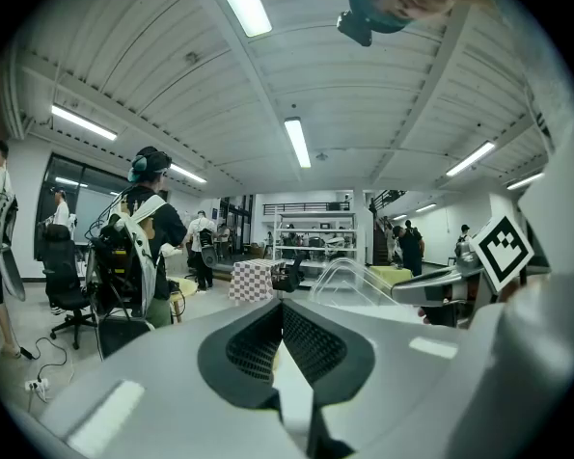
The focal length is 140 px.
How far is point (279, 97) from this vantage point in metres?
1.49

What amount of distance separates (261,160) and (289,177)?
106.5 cm

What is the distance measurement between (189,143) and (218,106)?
1164 millimetres

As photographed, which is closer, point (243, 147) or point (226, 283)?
point (243, 147)

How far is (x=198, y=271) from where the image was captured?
2946 millimetres

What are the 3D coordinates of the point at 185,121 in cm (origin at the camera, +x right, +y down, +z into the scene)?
(-159.1, -172.7, 168.7)

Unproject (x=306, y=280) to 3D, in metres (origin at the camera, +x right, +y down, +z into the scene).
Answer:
(0.502, 1.315, 3.634)

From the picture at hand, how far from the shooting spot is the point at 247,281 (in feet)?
6.94

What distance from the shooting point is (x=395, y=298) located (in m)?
0.16

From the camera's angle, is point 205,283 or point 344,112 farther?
point 205,283

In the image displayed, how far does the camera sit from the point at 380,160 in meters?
2.73

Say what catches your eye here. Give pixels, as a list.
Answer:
- backpack (141, 246)

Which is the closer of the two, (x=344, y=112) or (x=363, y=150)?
(x=344, y=112)

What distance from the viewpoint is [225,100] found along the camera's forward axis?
1.46 metres

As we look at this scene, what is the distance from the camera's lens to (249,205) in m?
5.88

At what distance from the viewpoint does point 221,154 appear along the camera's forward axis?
2.75 metres

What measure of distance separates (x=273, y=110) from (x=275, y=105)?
159mm

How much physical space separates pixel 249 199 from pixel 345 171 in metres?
3.96
